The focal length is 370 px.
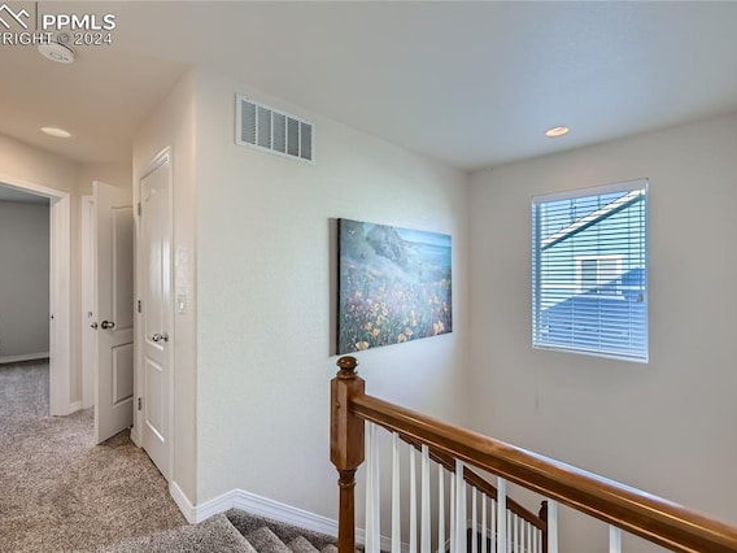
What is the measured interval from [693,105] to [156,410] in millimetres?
3867

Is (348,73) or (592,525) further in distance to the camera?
(592,525)

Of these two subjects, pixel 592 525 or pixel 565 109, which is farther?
pixel 592 525

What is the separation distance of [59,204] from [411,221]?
3.22 meters

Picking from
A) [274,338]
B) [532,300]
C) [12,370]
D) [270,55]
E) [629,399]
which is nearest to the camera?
[270,55]

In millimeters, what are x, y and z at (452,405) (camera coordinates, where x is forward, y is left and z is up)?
(3479, -795, -1228)

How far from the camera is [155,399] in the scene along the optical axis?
7.78 ft

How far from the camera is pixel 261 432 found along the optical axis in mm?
2084

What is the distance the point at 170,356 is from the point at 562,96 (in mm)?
2726

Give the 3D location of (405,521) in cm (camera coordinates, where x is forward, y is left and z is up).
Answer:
(302, -30, -202)

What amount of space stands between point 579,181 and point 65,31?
133 inches

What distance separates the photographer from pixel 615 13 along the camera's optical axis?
1.47 m

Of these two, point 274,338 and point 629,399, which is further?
point 629,399

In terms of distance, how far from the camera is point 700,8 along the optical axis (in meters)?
1.44

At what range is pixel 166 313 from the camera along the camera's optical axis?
7.26 feet

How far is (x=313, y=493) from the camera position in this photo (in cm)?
233

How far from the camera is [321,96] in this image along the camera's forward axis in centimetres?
217

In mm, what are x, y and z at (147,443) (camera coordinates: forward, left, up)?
(2515, 1523, -1147)

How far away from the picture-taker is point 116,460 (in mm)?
2450

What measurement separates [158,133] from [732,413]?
161 inches

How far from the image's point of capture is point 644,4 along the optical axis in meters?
1.42

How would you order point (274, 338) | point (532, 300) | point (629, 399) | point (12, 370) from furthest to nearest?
1. point (12, 370)
2. point (532, 300)
3. point (629, 399)
4. point (274, 338)

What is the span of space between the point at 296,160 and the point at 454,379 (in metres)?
2.47
